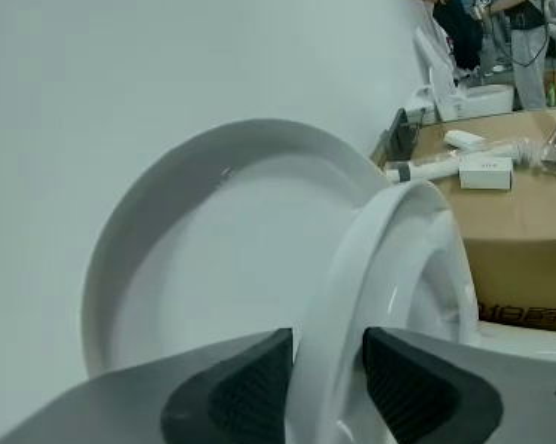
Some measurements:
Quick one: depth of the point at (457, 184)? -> 40.1 cm
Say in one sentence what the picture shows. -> The picture shows a gripper grasping a shiny white dish-like object beside a round white dish, with a cardboard box and people in the background.
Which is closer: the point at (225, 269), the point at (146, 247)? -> the point at (146, 247)
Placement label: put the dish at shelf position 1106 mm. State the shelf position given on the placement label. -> The shelf position given is 1106 mm.
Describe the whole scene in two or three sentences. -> A gripper with dark ribbed pads holds the rim of a glossy white dish-like object over a white surface, where another round, shallow white dish rests. To the right, a small white box and other items sit on top of a brown cardboard box. People are partly visible in the background at the top right.
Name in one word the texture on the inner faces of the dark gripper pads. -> Ribbed
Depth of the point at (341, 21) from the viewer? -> 62.3 cm
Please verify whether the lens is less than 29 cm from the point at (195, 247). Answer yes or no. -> yes
